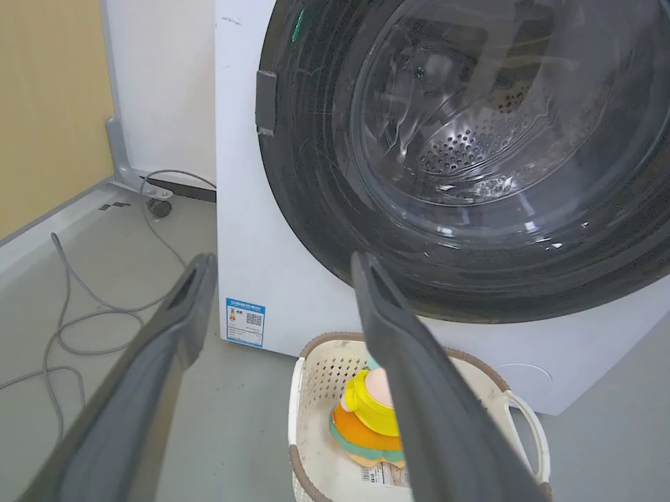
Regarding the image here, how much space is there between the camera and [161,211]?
959 millimetres

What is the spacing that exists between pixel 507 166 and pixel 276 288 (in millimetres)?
357

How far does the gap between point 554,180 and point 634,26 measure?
0.17m

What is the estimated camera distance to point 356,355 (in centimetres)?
54.1

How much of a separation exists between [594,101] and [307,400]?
1.743ft

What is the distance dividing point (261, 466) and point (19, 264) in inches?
29.06

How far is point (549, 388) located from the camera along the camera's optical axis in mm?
585

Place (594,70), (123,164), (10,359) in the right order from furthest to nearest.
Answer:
(123,164) > (10,359) > (594,70)

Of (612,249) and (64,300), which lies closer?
(612,249)

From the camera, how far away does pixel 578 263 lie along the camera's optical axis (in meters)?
0.43

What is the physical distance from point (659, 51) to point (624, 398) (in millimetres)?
678

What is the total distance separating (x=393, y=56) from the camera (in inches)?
14.31

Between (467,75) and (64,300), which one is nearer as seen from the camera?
(467,75)

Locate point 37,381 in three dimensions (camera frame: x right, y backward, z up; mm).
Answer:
(-507, -521, -226)

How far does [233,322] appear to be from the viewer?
0.59m

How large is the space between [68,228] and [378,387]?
0.91m

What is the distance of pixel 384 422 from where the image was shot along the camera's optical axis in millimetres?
487

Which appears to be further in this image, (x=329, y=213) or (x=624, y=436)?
(x=624, y=436)

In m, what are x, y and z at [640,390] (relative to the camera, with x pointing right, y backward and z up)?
(0.619, -0.749, -0.285)

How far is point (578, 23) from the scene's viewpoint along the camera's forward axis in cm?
33.9

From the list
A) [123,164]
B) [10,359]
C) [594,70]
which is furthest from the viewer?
[123,164]

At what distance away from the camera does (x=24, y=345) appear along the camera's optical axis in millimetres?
567

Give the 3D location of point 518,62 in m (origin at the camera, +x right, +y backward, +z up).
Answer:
(0.192, -0.374, 0.200)
